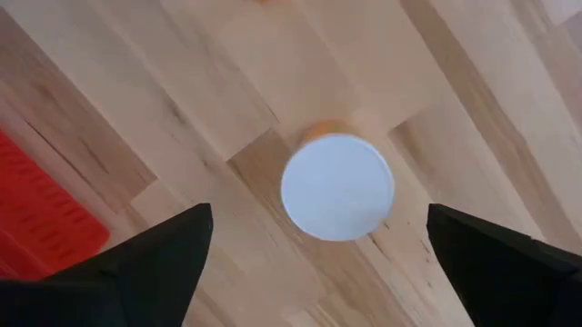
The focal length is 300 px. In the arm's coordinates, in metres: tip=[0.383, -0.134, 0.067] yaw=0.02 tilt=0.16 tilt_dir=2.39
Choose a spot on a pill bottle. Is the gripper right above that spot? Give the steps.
Pill bottle: at (336, 185)
Spot straight below the gripper: (324, 205)
Gap right in the image ≈ 0.004 m
Gap up in the image ≈ 0.008 m
Image right, in the arm's axes = (cos(yaw), sin(yaw)) = (cos(0.02), sin(0.02)) = (1.000, 0.020)
Image up, in the arm's axes = (-sin(yaw), cos(yaw)) = (-0.020, 1.000)
Move = gap right * image right + gap up * image up = 0.004 * (1.000, 0.020) + 0.008 * (-0.020, 1.000) = (0.004, 0.008) m
New position = tip + move = (0.383, -0.134) + (0.004, 0.008) = (0.387, -0.126) m
Distance to move = sqrt(0.004^2 + 0.008^2) = 0.009 m
Lined up (within 0.02 m)? 0.009 < 0.02, so yes
